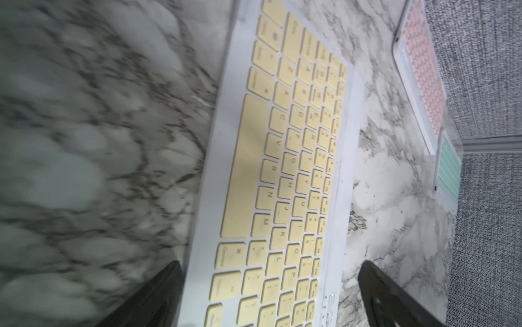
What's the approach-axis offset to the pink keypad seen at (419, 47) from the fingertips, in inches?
8.7 inches.
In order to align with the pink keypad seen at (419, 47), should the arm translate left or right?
Right.
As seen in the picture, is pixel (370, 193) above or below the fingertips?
Above.
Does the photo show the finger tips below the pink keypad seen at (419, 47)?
Yes.
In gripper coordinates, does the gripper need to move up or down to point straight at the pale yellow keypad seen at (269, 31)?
Up.
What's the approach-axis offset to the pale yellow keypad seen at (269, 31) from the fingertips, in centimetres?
6.8 centimetres.
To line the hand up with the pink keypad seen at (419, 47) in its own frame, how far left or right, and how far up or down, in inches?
8.0 inches to the right and 4.4 inches up.
